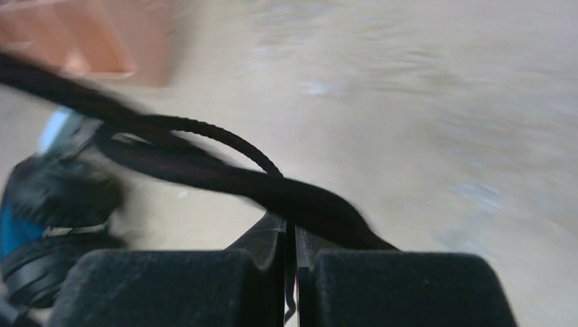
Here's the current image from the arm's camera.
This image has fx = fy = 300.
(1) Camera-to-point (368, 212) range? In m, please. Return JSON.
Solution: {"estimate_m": 0.245}
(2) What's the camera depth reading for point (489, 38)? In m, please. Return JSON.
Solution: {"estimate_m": 0.217}
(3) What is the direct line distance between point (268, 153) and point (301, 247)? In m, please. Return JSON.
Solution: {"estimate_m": 0.211}
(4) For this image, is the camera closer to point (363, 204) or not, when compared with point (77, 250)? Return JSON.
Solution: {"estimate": true}
